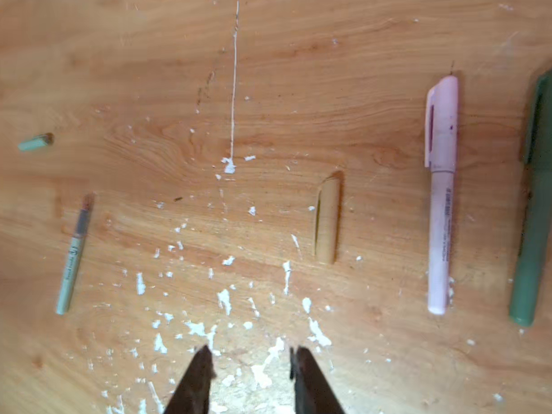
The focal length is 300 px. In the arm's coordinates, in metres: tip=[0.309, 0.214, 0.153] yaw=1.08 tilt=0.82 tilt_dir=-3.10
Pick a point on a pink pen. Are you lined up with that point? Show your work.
Pink pen: at (440, 126)
Going straight down, the gripper lands at: (341, 306)
Error right in the picture ~ 0.071 m
Error up in the picture ~ 0.107 m
Picture right, in the arm's axes = (cos(yaw), sin(yaw)) = (cos(1.08), sin(1.08)) = (0.471, 0.882)
Picture up, in the arm's axes = (-sin(yaw), cos(yaw)) = (-0.882, 0.471)
Move = error right * picture right + error up * picture up = 0.071 * (0.471, 0.882) + 0.107 * (-0.882, 0.471) = (-0.061, 0.113) m
Goal = tip + move = (0.309, 0.214) + (-0.061, 0.113) = (0.248, 0.327) m
Distance to move = sqrt((-0.061)**2 + 0.113**2) = 0.128 m
Lined up (within 0.02 m)? 0.128 >= 0.02, so no
